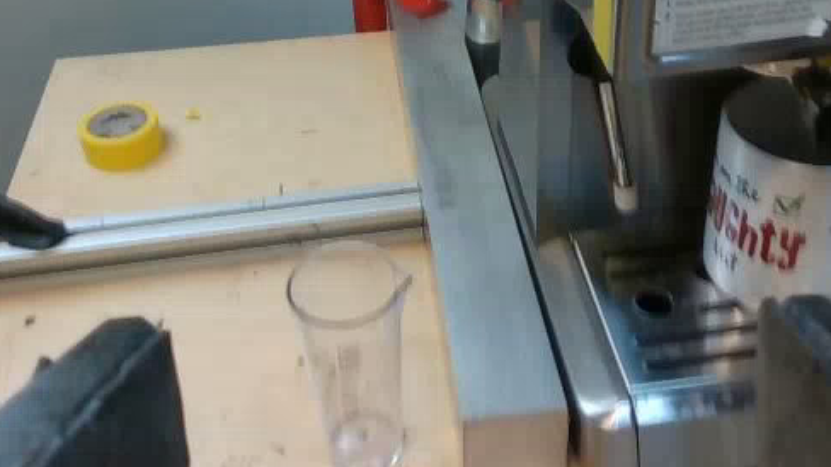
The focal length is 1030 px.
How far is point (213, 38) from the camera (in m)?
0.978
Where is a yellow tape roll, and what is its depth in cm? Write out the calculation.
Location: (121, 137)
Endpoints: (82, 146), (159, 127)
Size in the image = √((159 - 82)² + (146 - 127)²) = 79 px
Physical size ≈ 5.4 cm
Depth = focal length · physical size / size in the image = 1030 · 5.4 / 79 = 70.4 cm
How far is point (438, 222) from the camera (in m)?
0.595
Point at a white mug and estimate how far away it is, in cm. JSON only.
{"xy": [789, 230], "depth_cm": 48.5}
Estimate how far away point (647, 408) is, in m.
0.479
